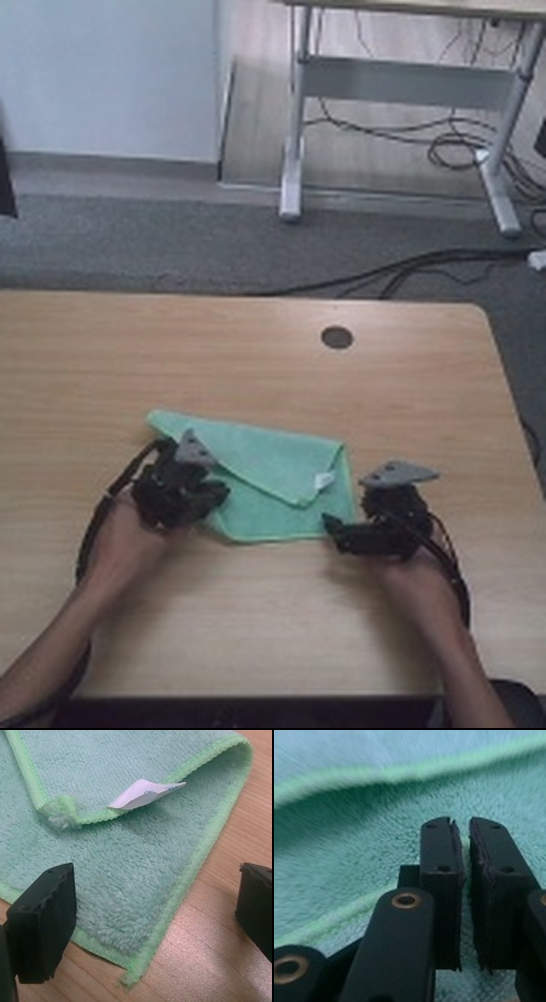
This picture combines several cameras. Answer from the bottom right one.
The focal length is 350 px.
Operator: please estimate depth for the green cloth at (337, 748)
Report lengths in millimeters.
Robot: Roughly 133 mm.
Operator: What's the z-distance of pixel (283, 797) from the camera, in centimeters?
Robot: Roughly 11.6 cm.
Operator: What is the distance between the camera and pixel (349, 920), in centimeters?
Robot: Roughly 10.5 cm.
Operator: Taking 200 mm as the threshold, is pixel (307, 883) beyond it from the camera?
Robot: No.
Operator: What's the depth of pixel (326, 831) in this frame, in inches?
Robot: Roughly 4.8 in.
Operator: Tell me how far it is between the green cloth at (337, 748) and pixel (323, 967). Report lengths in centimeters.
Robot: Roughly 9.4 cm.
